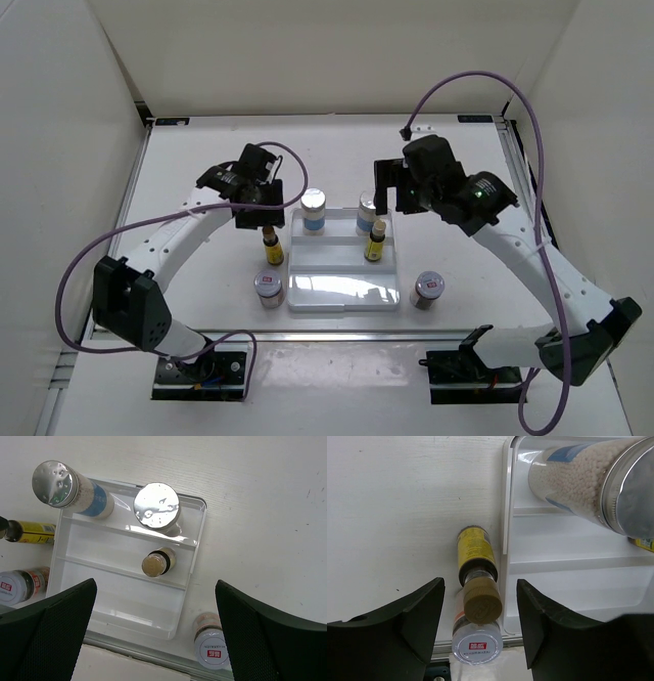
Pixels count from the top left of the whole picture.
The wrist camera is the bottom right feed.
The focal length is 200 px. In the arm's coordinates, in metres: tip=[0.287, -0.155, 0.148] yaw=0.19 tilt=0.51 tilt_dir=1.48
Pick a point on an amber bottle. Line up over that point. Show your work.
Amber bottle: pixel (475, 558)
Where the gripper would land: (479, 583)
Gap right in the image ≈ 0.001 m
Gap up in the image ≈ 0.005 m
Image right, in the arm's axes = (cos(yaw), sin(yaw)) = (cos(0.19), sin(0.19)) = (0.982, 0.189)
Image up, in the arm's axes = (-sin(yaw), cos(yaw)) = (-0.189, 0.982)
Move = gap right × image right + gap up × image up = 0.001 × (0.982, 0.189) + 0.005 × (-0.189, 0.982) = (0.000, 0.005) m
New position = tip + move = (0.287, -0.155) + (0.000, 0.005) = (0.287, -0.150) m
Length of the move = √(0.000² + 0.005²) = 0.005 m
Already lined up (within 0.02 m)? 0.005 < 0.02, so yes
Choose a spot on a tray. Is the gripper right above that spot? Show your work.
Tray: pixel (561, 579)
Where the gripper would land: (479, 583)
Gap right in the image ≈ 0.145 m
Gap up in the image ≈ -0.077 m
Image right, in the arm's axes = (cos(yaw), sin(yaw)) = (cos(0.19), sin(0.19)) = (0.982, 0.189)
Image up, in the arm's axes = (-sin(yaw), cos(yaw)) = (-0.189, 0.982)
Move = gap right × image right + gap up × image up = 0.145 × (0.982, 0.189) + (-0.077) × (-0.189, 0.982) = (0.157, -0.048) m
New position = tip + move = (0.287, -0.155) + (0.157, -0.048) = (0.444, -0.203) m
Length of the move = √(0.157² + (-0.048)²) = 0.164 m
Lined up (within 0.02 m)? 0.164 ≥ 0.02, so no
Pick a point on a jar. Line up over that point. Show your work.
Jar: pixel (477, 646)
Where the gripper would land: (479, 583)
Gap right in the image ≈ 0.002 m
Gap up in the image ≈ -0.111 m
Image right, in the arm's axes = (cos(yaw), sin(yaw)) = (cos(0.19), sin(0.19)) = (0.982, 0.189)
Image up, in the arm's axes = (-sin(yaw), cos(yaw)) = (-0.189, 0.982)
Move = gap right × image right + gap up × image up = 0.002 × (0.982, 0.189) + (-0.111) × (-0.189, 0.982) = (0.023, -0.109) m
New position = tip + move = (0.287, -0.155) + (0.023, -0.109) = (0.310, -0.264) m
Length of the move = √(0.023² + (-0.109)²) = 0.111 m
Already lined up (within 0.02 m)? 0.111 ≥ 0.02, so no
